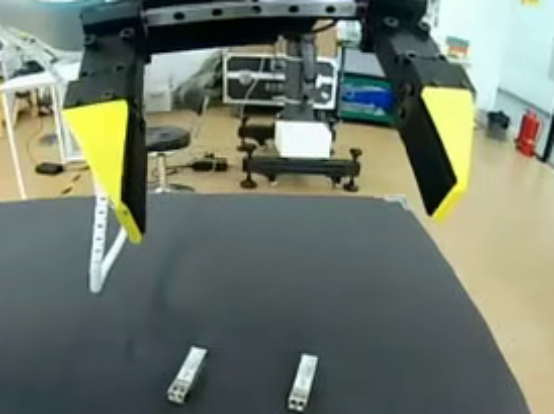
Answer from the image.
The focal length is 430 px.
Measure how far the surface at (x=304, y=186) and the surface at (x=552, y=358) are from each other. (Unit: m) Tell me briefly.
Estimated: 1.64 meters.
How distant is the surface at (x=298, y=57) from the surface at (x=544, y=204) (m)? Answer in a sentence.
They're about 2.08 meters apart.
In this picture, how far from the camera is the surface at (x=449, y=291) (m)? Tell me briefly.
Roughly 0.46 meters from the viewpoint.
